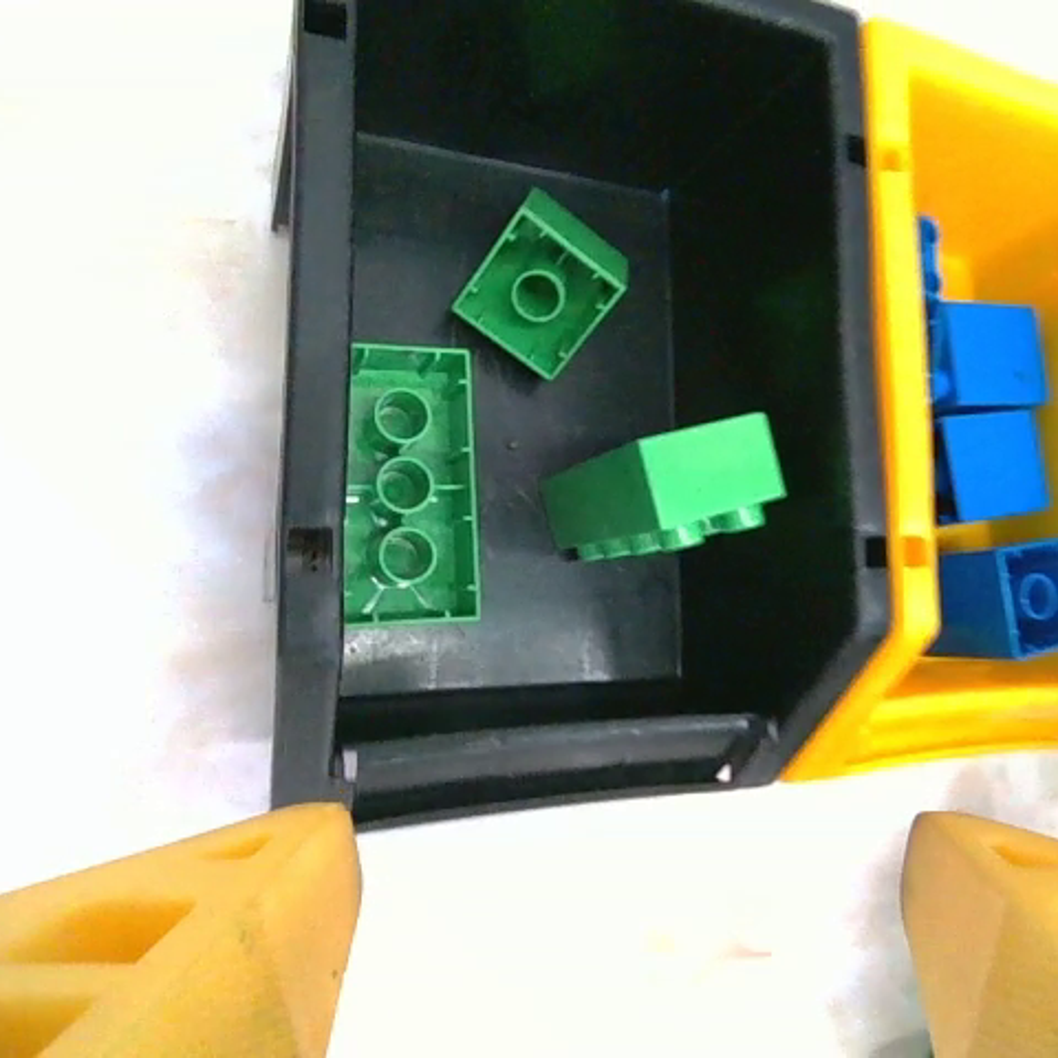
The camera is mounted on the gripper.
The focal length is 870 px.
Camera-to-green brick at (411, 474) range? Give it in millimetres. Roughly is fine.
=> 202 millimetres.
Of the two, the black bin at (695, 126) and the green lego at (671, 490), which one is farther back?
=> The black bin.
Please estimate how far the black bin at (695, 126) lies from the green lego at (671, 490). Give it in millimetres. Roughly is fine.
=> 108 millimetres.
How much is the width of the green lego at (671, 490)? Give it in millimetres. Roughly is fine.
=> 25 millimetres.
